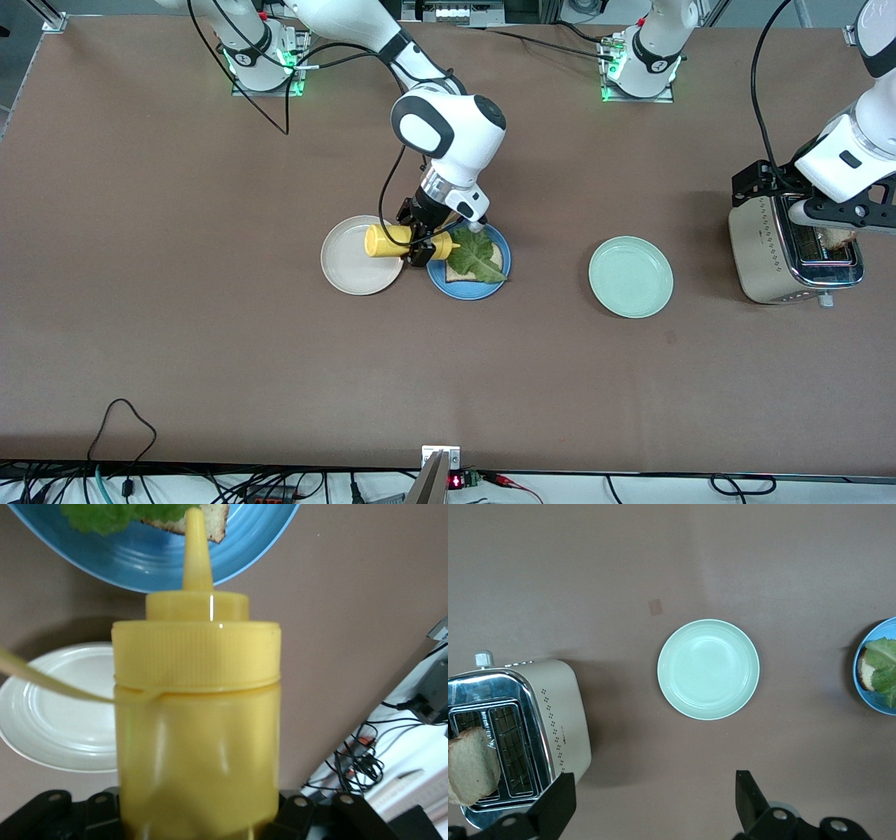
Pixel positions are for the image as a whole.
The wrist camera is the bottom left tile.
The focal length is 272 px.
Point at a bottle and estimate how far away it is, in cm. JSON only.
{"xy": [200, 735], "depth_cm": 7.0}
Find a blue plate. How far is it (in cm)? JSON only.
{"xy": [140, 560], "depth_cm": 20.6}
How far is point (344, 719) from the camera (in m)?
0.503
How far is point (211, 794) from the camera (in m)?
0.073
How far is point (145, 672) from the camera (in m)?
0.071
